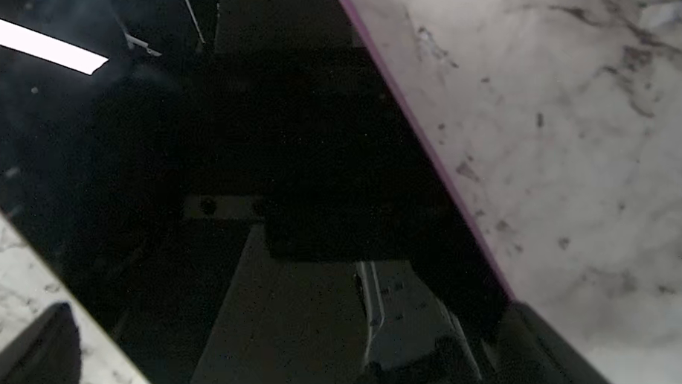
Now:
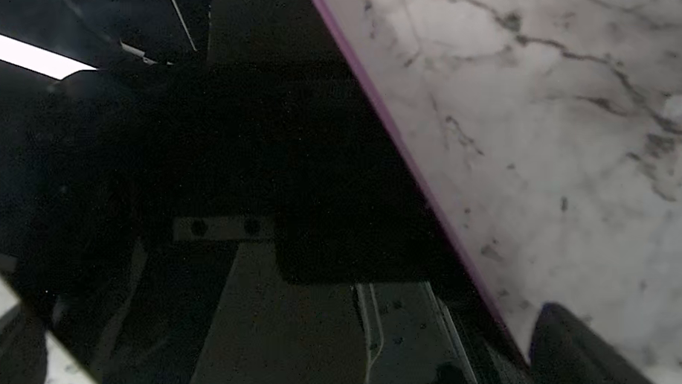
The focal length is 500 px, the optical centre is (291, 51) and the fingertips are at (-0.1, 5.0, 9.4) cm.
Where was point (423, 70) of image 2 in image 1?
out of view
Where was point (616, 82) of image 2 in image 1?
out of view
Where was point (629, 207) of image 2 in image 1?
[606, 123]
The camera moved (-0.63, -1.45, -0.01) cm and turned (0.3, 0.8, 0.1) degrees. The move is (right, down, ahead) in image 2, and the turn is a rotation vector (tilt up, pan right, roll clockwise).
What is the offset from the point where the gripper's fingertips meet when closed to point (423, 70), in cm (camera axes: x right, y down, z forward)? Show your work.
Match in image 1: out of view, so can't triangulate
Depth by eye ≈ 8.7 cm
Right of the camera = (x - centre x) × depth / focal length = (423 - 291) × 8.7 / 500 = 2.3 cm
Down from the camera = (y - centre y) × depth / focal length = (70 - 51) × 8.7 / 500 = 0.3 cm
From the fingertips = (right, down, depth) - fingertips = (2.3, 0.3, 8.7) - (-0.1, 5.0, 9.4) = (2.4, -4.7, -0.7) cm
If I closed now, would that point be between the fingertips? no
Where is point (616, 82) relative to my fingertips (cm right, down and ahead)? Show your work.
Match in image 1: out of view, so can't triangulate
Depth by eye ≈ 8.8 cm
Right of the camera = (x - centre x) × depth / focal length = (616 - 291) × 8.8 / 500 = 5.7 cm
Down from the camera = (y - centre y) × depth / focal length = (82 - 51) × 8.8 / 500 = 0.5 cm
From the fingertips = (right, down, depth) - fingertips = (5.7, 0.5, 8.8) - (-0.1, 5.0, 9.4) = (5.8, -4.5, -0.6) cm
If I closed now, would that point be between the fingertips? no
